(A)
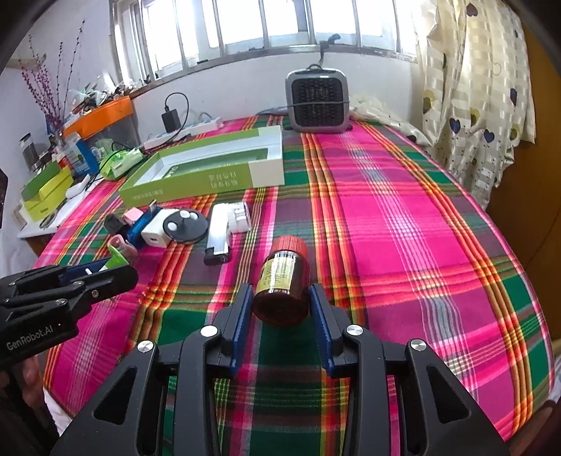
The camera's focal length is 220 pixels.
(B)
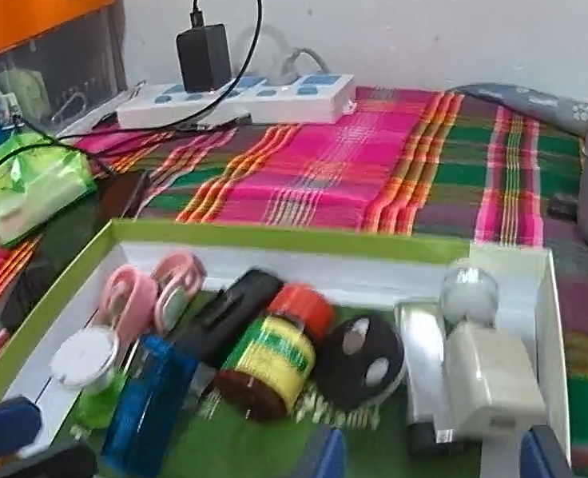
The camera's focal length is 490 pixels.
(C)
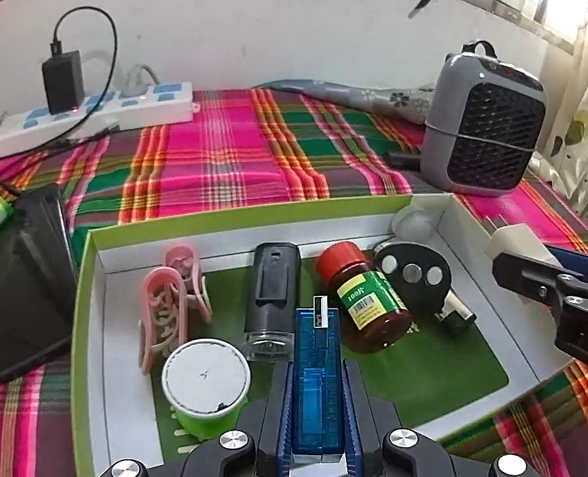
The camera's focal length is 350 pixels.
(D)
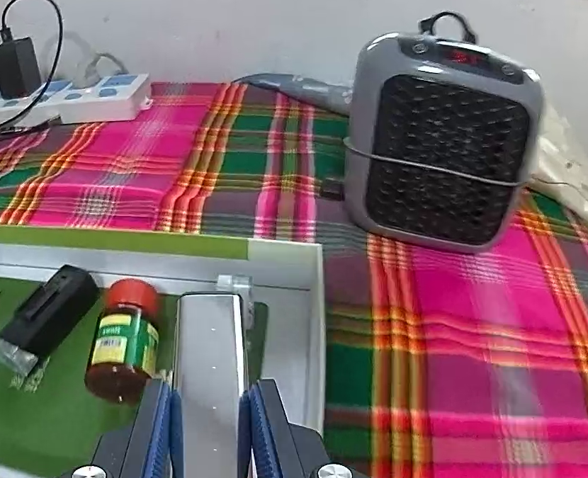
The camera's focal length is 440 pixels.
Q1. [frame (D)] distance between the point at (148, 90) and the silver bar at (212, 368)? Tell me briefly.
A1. Looks like 40.9 cm.

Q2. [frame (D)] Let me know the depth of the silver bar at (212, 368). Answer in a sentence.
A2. I'd estimate 12.0 cm.

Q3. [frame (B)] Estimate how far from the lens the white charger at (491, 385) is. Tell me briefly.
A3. Around 15.5 cm.

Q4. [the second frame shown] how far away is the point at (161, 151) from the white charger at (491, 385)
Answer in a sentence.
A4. They're about 38.2 cm apart.

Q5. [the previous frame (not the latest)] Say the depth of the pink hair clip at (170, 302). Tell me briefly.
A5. Close to 15.5 cm.

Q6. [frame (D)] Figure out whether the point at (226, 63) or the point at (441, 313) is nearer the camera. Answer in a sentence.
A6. The point at (441, 313) sits closer.

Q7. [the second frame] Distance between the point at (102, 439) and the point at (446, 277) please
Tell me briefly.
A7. Roughly 17.3 cm in a straight line.

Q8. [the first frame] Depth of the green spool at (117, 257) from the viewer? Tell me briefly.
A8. Estimated at 12.4 cm.

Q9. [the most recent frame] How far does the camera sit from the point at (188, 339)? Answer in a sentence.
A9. I'd estimate 12.7 cm.

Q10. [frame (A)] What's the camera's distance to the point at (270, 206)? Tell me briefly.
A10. Somewhere near 22.5 cm.

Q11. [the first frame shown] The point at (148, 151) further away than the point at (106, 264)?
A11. Yes.

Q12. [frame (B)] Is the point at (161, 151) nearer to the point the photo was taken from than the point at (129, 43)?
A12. Yes.

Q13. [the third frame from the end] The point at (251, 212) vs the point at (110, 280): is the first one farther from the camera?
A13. Yes.

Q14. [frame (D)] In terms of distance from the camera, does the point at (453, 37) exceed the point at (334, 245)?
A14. Yes.

